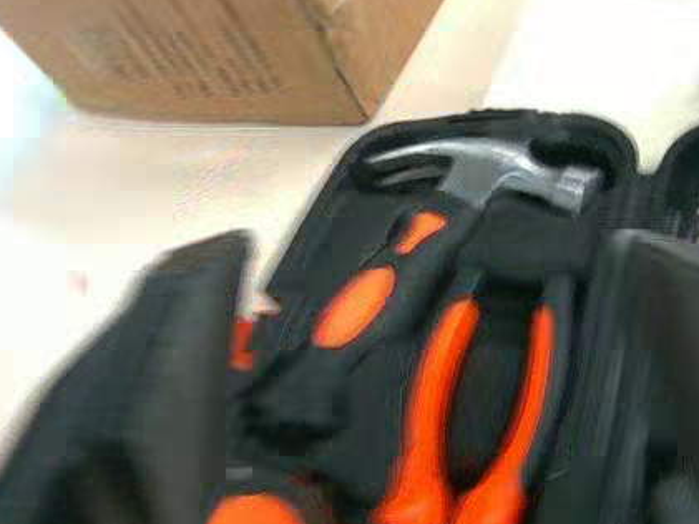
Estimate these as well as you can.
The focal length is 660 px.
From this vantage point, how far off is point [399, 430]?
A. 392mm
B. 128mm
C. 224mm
C
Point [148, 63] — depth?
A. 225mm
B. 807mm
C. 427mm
C
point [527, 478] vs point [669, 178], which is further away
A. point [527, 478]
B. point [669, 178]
B
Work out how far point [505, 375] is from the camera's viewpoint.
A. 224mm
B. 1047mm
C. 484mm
A
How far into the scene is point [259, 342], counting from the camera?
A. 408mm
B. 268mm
B
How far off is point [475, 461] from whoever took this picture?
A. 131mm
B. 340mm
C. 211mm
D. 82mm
C
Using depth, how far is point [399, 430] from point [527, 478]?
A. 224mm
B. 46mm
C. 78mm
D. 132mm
B
